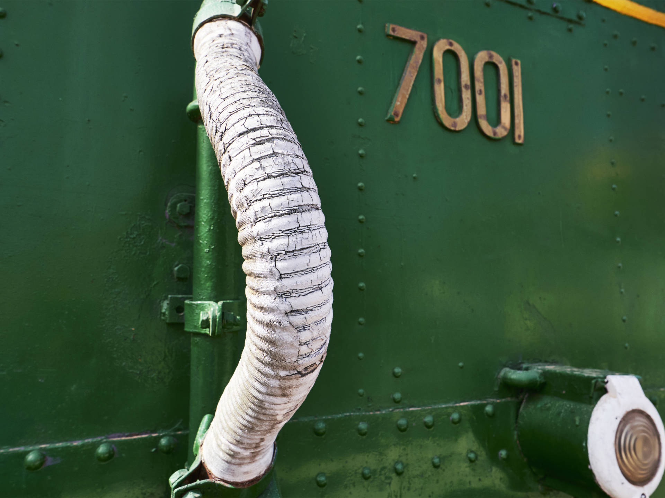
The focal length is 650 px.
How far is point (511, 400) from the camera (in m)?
1.009
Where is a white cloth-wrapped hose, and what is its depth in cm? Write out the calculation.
Position in the image: (267, 251)
Edge pixels: (244, 26), (267, 467)
Apparent size = √((267 − 244)² + (467 − 26)²) = 442 px
True size ≈ 42.7 cm
Depth = focal length × true size ÷ apparent size = 650 × 42.7 ÷ 442 = 62.8 cm
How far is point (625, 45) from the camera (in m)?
1.208
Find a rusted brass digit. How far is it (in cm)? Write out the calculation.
Position in the image: (408, 68)
Edge pixels: (398, 121), (411, 30)
Apparent size = √((411 − 398)² + (121 − 30)²) = 92 px
True size ≈ 14.0 cm
Depth = focal length × true size ÷ apparent size = 650 × 14.0 ÷ 92 = 98.9 cm
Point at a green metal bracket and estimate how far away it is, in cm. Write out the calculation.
Position in the image: (215, 316)
Edge pixels: (185, 317), (246, 315)
Apparent size = √((246 − 185)² + (317 − 315)²) = 61 px
True size ≈ 7.1 cm
Depth = focal length × true size ÷ apparent size = 650 × 7.1 ÷ 61 = 75.7 cm
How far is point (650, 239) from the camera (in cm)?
118.2
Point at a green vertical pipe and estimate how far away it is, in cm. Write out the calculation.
Position in the image: (212, 284)
Edge pixels: (191, 459), (204, 127)
Apparent size = √((204 − 191)² + (459 − 127)²) = 332 px
True size ≈ 39.3 cm
Depth = focal length × true size ÷ apparent size = 650 × 39.3 ÷ 332 = 76.9 cm
